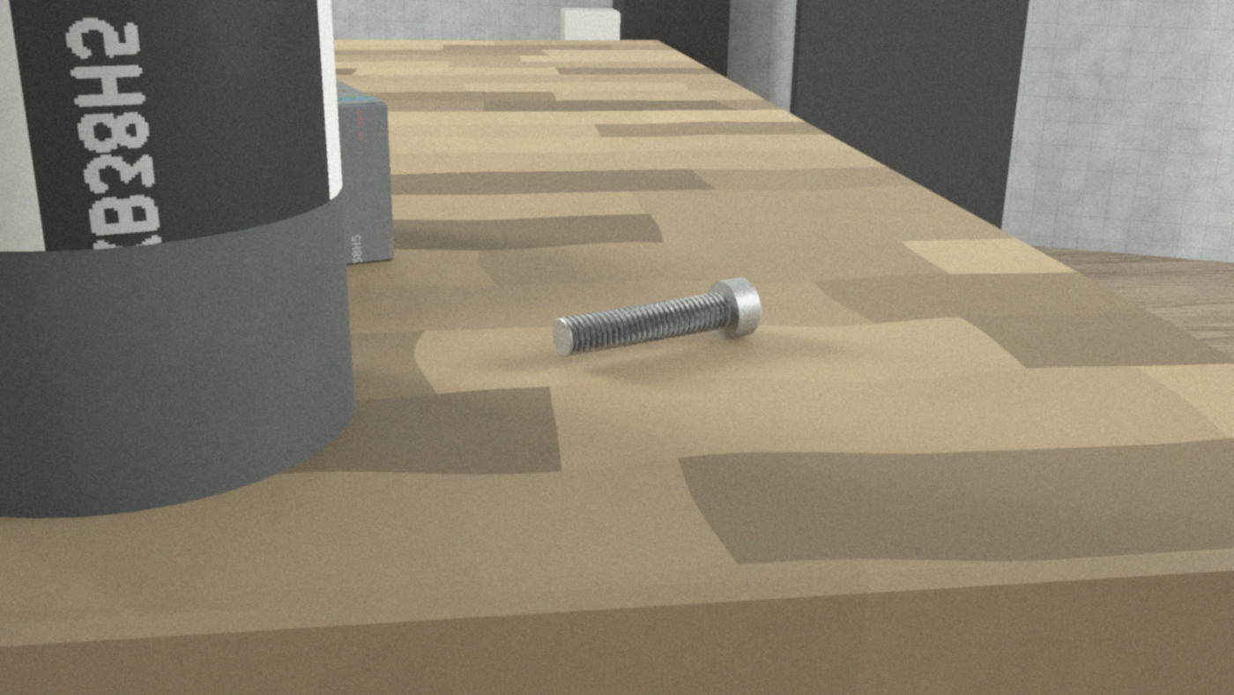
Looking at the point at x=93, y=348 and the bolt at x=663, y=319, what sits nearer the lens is the point at x=93, y=348.
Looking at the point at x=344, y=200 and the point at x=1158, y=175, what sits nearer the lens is the point at x=344, y=200.
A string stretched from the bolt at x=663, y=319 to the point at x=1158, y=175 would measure 315.4 cm.
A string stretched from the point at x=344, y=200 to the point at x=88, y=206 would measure 13.9 cm.
